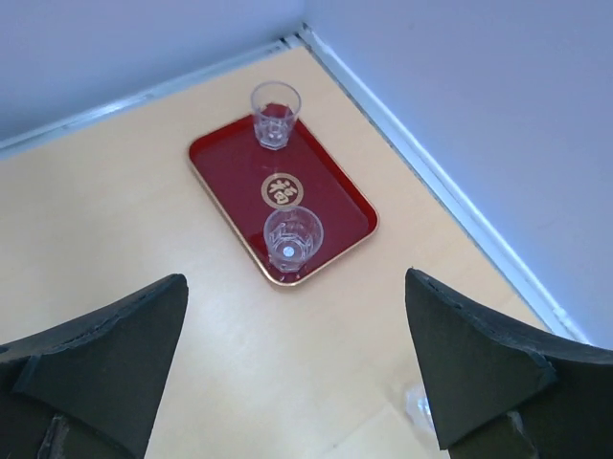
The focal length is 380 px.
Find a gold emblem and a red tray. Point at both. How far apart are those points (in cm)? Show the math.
Gold emblem: pixel (282, 188), depth ≈ 50.4 cm
Red tray: pixel (237, 171), depth ≈ 50.5 cm
Gap in the image plane ≈ 6.4 cm
Depth gap = 50.5 − 50.4 = 0.1 cm
Straight-line distance = √(gap in the image plane² + depth gap²) = √(6.4² + 0.1²) = 6.4 cm
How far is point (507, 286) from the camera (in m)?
0.494
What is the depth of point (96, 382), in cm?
8.6
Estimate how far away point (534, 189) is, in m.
0.458
